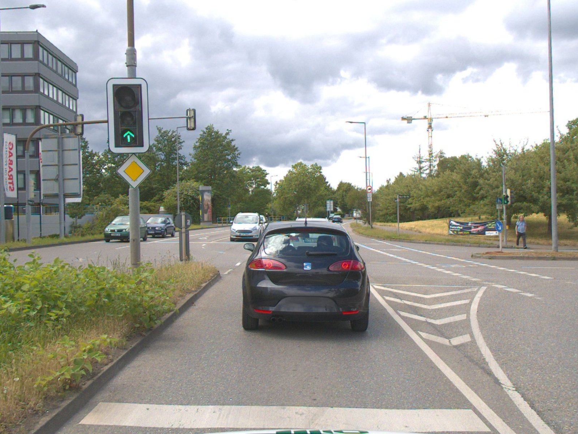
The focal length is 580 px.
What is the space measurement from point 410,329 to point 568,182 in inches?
1236

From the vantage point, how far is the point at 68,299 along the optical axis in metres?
6.76

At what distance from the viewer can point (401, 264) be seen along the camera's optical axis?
1941 centimetres

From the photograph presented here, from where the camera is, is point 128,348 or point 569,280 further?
point 569,280

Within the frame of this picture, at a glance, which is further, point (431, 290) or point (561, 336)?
point (431, 290)

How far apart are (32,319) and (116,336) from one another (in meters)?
0.85

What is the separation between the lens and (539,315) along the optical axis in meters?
9.29

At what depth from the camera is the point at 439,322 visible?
875 centimetres

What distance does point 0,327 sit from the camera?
5.25 m

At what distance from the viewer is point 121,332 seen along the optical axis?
253 inches

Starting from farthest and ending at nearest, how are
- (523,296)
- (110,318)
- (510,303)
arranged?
(523,296) > (510,303) > (110,318)

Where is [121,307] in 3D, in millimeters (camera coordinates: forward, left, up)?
(7193, 2061, -1058)

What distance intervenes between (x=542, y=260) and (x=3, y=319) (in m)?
18.9

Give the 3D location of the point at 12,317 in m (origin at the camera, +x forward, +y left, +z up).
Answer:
(5.40, 2.55, -0.88)

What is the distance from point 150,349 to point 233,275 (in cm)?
869

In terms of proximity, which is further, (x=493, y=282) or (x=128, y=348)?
(x=493, y=282)

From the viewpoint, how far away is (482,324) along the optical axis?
8674 mm

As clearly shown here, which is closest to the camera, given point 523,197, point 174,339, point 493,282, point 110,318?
point 110,318

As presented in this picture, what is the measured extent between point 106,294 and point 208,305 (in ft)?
11.9

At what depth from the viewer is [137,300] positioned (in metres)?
6.71

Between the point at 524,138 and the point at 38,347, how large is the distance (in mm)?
47841

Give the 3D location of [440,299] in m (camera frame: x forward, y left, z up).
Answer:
(11.09, -2.88, -1.49)

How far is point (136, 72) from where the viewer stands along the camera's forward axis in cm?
977
